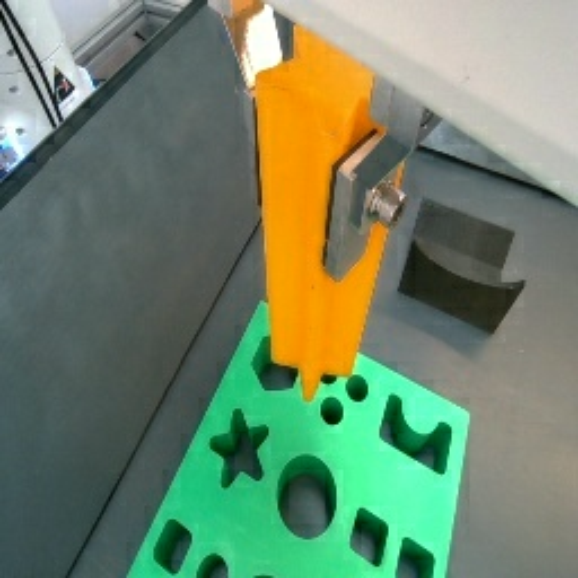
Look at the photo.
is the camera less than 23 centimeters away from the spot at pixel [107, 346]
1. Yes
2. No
2
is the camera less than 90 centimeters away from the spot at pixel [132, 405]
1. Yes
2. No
1
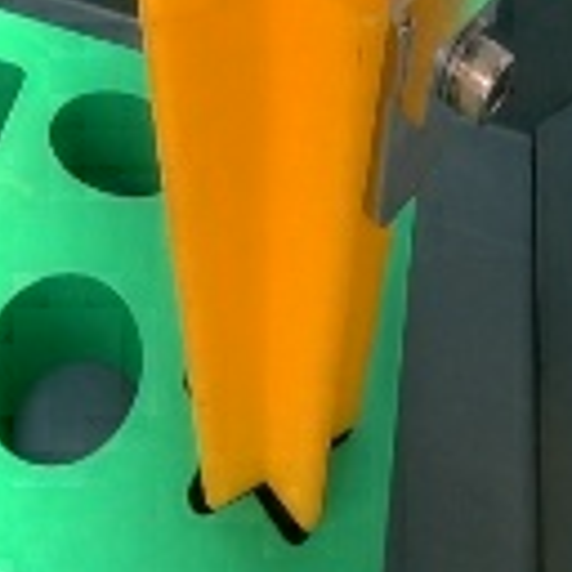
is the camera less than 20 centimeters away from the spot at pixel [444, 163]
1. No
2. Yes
1
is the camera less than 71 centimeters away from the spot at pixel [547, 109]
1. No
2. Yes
2
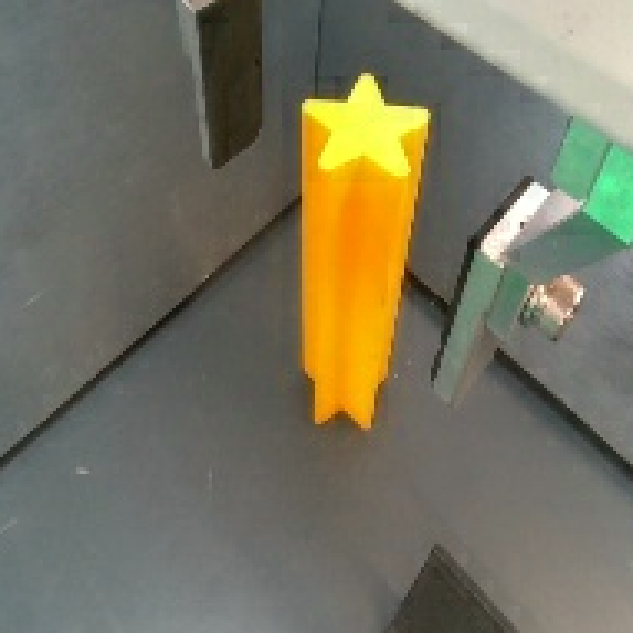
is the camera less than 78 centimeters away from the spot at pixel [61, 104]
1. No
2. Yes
2
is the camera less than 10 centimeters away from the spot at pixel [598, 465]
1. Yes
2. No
2
